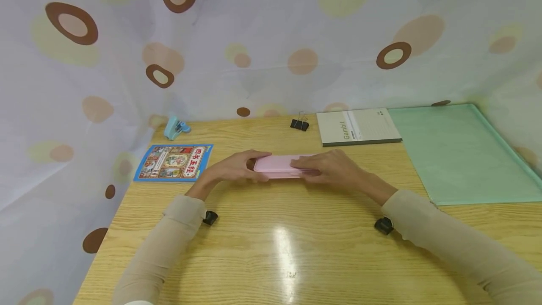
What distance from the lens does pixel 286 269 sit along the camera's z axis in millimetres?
412

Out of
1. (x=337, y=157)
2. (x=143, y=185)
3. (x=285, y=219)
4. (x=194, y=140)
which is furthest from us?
(x=194, y=140)

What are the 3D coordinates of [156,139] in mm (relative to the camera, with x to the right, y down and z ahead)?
(-359, -51, 687)

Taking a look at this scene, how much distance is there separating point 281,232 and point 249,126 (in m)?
0.37

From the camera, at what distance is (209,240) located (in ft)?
1.54

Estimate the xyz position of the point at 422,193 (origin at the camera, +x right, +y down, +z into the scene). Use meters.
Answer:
(0.345, 0.097, 0.462)

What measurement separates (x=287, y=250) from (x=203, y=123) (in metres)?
0.51

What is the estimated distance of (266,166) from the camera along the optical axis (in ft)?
1.68

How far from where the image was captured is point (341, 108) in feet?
2.11

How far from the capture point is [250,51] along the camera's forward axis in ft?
1.64

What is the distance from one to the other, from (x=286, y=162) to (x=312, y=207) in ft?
0.44

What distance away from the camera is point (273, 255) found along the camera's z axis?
434mm

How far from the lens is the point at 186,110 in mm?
679

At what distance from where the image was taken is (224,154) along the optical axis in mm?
618

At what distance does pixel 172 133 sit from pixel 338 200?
21.32 inches

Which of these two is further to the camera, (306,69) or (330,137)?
(330,137)

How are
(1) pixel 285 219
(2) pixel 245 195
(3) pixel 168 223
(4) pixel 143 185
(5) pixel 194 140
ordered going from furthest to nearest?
(5) pixel 194 140
(4) pixel 143 185
(2) pixel 245 195
(1) pixel 285 219
(3) pixel 168 223

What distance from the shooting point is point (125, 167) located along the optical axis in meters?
0.64

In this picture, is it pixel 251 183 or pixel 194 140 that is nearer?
pixel 251 183

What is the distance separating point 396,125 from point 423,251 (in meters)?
0.35

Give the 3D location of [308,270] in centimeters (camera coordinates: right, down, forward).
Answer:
(8.2, 25.1, 40.5)

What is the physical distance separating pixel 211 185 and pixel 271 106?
337 millimetres

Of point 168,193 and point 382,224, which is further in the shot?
point 168,193
